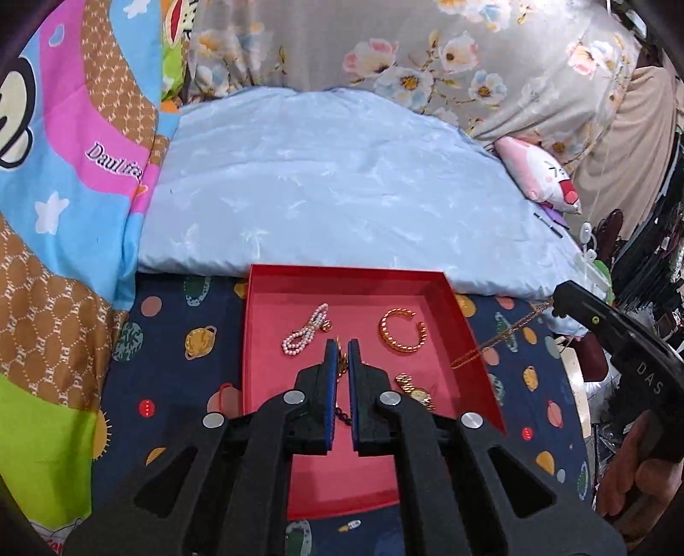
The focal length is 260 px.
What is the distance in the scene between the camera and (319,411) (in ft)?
0.232

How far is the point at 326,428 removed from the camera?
6.4 centimetres

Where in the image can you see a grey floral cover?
(449,56)

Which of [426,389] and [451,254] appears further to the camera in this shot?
[451,254]

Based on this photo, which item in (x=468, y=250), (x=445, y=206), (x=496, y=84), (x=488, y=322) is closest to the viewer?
(x=488, y=322)

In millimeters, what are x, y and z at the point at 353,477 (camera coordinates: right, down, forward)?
(10, 182, 189)

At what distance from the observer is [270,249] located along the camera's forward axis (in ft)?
0.981

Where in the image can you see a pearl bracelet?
[305, 328]

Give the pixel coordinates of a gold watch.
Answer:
(414, 390)

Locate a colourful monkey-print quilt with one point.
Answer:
[64, 193]

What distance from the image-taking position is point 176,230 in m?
0.278

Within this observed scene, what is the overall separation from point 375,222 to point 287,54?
76.9cm

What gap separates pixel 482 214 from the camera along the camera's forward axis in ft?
1.702

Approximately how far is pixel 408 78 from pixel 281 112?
19.69 inches

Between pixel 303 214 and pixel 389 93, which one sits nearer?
pixel 303 214

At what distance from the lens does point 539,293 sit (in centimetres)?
40.9

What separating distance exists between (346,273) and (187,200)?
247 mm

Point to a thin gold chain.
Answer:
(492, 342)

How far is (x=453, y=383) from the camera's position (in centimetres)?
27.4

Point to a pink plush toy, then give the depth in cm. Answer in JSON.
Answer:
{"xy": [539, 175], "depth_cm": 72.1}

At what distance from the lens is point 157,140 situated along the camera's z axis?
1.162 ft

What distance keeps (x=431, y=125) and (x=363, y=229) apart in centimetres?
76.9

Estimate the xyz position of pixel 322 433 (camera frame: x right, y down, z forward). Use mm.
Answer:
(-5, 42, 62)
